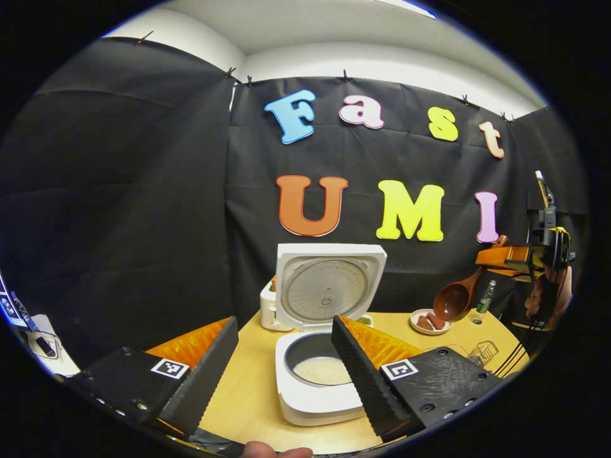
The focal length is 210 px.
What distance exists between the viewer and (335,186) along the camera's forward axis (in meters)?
0.867

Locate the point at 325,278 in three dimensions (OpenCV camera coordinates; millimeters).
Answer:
(41, 114, 396)

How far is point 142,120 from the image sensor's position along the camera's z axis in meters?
0.441

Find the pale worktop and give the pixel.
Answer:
(256, 388)

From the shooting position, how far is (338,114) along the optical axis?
825mm

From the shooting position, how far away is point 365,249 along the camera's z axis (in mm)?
391

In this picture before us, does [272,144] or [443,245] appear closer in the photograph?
[443,245]

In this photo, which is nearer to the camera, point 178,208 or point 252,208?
point 178,208

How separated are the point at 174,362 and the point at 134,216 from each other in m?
0.692

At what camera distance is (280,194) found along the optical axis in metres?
0.899

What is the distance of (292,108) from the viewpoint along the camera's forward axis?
0.843m

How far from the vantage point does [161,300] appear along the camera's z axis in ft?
1.960

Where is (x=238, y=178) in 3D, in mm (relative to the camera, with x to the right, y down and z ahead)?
(-311, -271, 887)

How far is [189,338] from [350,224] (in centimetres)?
82.2

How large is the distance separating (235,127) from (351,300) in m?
0.994

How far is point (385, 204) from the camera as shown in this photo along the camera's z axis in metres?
0.838

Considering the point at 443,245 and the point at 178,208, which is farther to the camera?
the point at 443,245

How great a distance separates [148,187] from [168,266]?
34.5 cm
